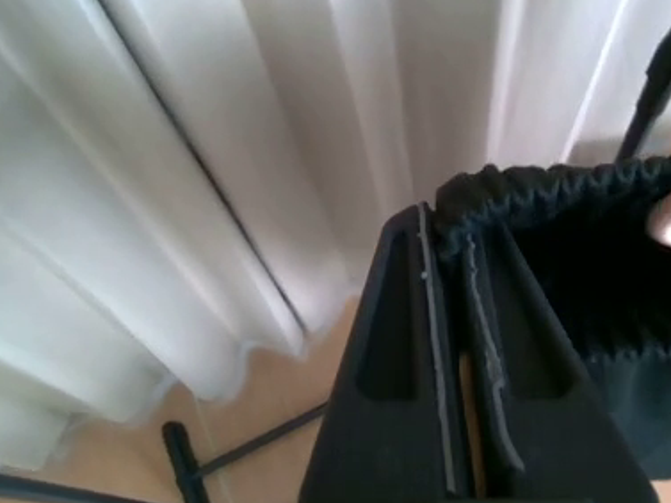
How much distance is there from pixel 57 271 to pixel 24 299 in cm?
10.6

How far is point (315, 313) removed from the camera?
125.2 centimetres

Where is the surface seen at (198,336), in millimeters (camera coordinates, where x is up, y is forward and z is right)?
(-159, 1105, -251)

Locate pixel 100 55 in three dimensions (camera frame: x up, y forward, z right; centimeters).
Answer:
(19.2, 59.3, -22.9)

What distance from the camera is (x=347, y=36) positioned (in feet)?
2.33

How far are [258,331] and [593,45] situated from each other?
0.83 meters

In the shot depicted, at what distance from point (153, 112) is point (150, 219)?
21.0 cm

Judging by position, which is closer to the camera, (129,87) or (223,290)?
(129,87)

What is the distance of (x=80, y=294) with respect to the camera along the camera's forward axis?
82.5 centimetres

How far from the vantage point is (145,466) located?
4.207ft

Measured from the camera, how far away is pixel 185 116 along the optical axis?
0.70m

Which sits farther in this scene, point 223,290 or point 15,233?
point 223,290

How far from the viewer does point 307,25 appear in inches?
27.59

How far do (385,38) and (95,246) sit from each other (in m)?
0.48

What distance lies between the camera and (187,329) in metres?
1.06

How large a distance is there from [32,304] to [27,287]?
0.04 m

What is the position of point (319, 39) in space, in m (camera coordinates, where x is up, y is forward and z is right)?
(0.258, 0.714, -0.019)

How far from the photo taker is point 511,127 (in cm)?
112.8

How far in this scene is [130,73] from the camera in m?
0.62

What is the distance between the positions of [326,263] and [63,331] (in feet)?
1.57

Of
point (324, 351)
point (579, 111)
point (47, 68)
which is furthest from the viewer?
point (324, 351)

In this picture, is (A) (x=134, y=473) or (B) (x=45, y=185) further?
(A) (x=134, y=473)

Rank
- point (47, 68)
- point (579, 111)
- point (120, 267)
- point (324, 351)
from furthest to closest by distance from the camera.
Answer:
point (324, 351), point (579, 111), point (120, 267), point (47, 68)
